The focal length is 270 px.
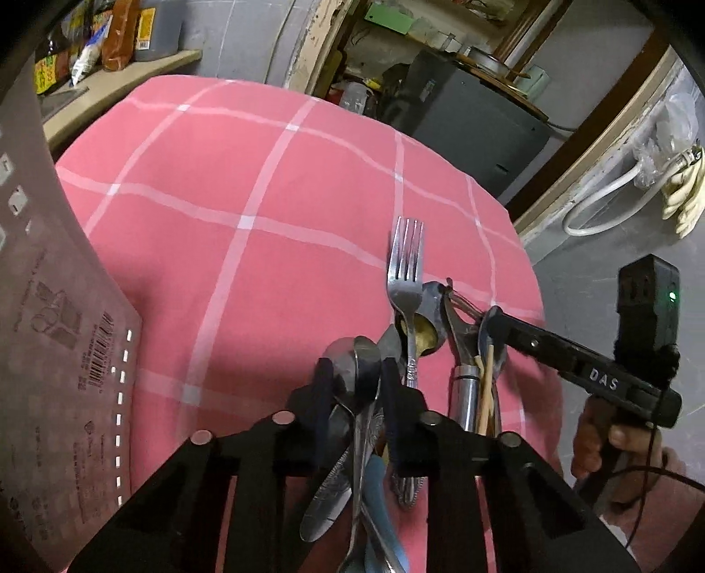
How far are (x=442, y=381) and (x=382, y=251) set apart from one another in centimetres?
9.5

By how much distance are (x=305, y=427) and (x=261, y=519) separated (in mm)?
37

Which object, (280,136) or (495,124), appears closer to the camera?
(280,136)

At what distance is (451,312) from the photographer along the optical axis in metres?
0.179

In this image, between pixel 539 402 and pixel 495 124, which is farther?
pixel 495 124

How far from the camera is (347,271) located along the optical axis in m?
0.164

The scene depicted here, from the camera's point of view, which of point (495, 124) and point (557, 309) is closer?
point (557, 309)

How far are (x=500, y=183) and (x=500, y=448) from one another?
1.141 metres

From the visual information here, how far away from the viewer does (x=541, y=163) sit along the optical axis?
0.759 metres

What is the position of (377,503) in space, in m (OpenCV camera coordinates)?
(0.011, 0.095, 0.098)

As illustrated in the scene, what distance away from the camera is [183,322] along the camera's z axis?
11.3cm

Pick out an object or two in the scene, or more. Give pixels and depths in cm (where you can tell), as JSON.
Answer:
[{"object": "pink checked cloth", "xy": [247, 185], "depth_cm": 15.6}, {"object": "pale perforated basket", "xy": [57, 352]}, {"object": "fork", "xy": [406, 264], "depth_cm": 17.8}, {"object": "steel spoon", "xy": [358, 361], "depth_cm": 12.5}, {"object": "peeler", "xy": [458, 326], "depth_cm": 17.7}, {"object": "gold spoon", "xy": [424, 336], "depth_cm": 16.6}]

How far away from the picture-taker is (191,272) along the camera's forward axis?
12.4 centimetres

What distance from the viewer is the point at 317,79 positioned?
430 mm

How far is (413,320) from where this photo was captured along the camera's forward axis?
16.6 centimetres

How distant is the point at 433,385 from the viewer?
0.153 meters

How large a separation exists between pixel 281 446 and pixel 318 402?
23 millimetres

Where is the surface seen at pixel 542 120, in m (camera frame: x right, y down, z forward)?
(0.710, -0.666, 0.665)
